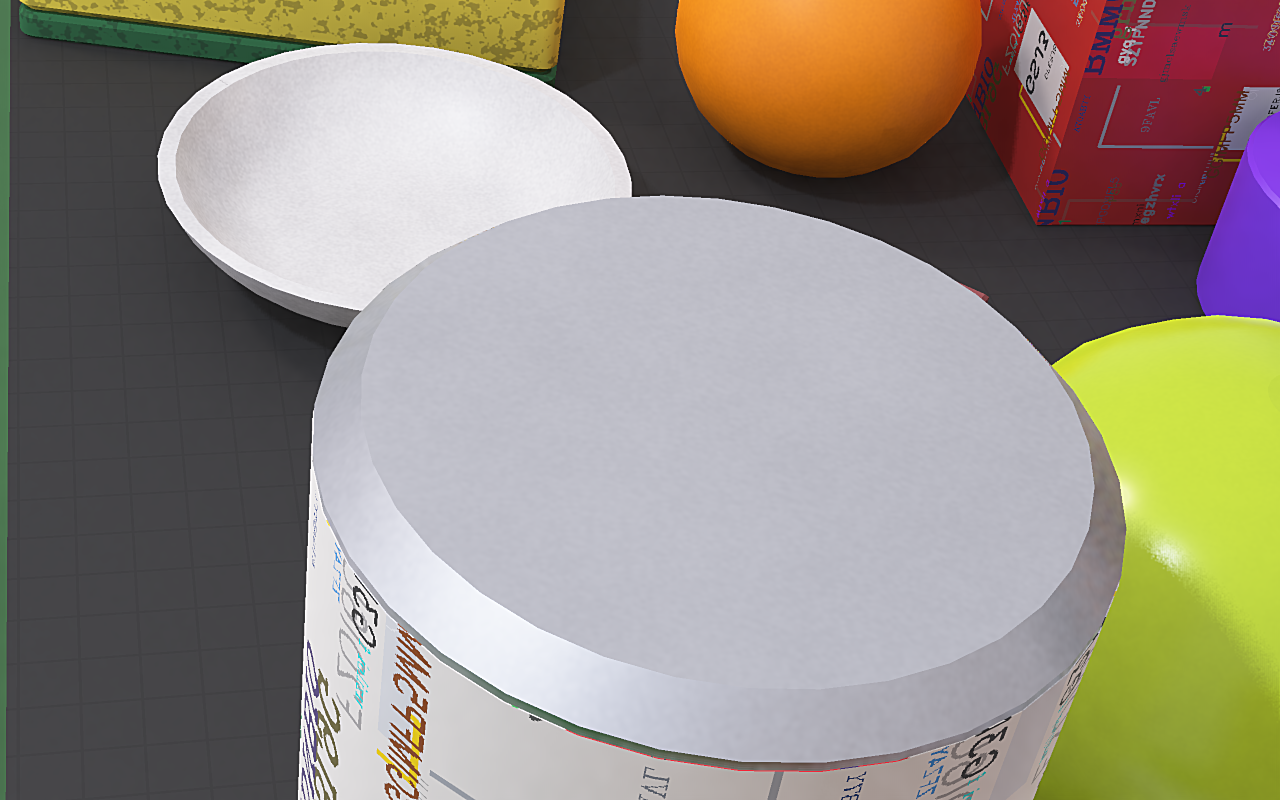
### From the camera, how far is the bowl seen at (370, 166) (metres)? No need to be exact.
0.39

### From the camera, how far is point (900, 357) (metres)? No need to be exact.
0.19

### From the camera, how far is point (309, 43) (metres)? No need to be exact.
0.42

### From the camera, how far is point (668, 39) (metres)? No need to be exact.
0.45

